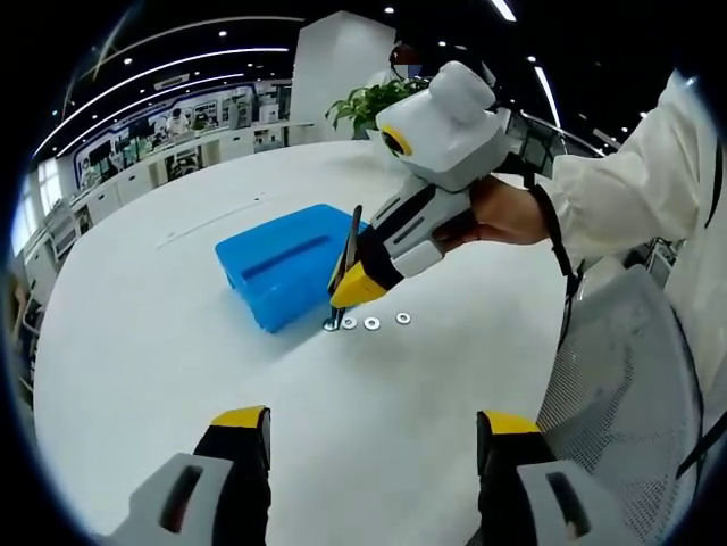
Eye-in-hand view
Q: Q: distance between the slim dark metal tweezers located at column 348, row 256 and pixel column 344, row 214?
A: 0.139 metres.
Q: Quick one: depth of the slim dark metal tweezers located at column 348, row 256?
A: 0.188 metres.
Q: Estimate, in the real 3D scene, the distance from pixel column 553, row 218 to pixel column 226, row 425.
A: 0.250 metres.
